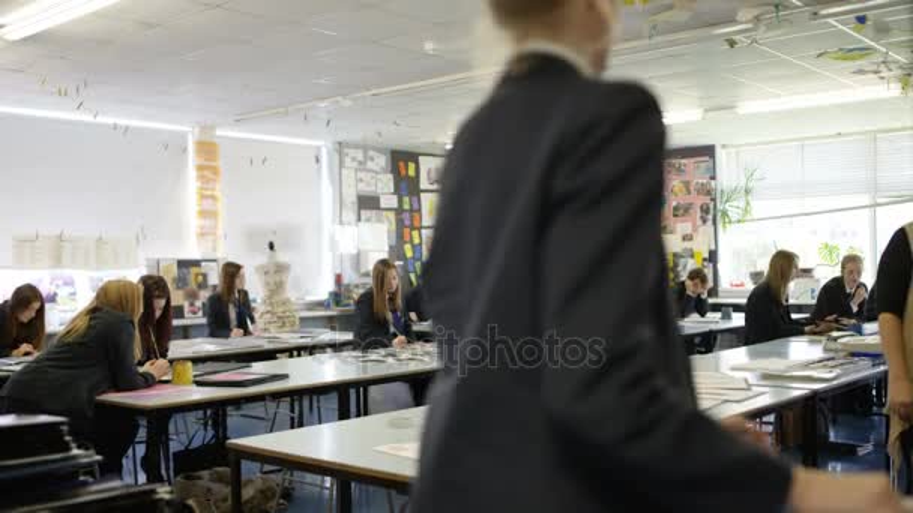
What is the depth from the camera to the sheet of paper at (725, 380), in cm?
341.8
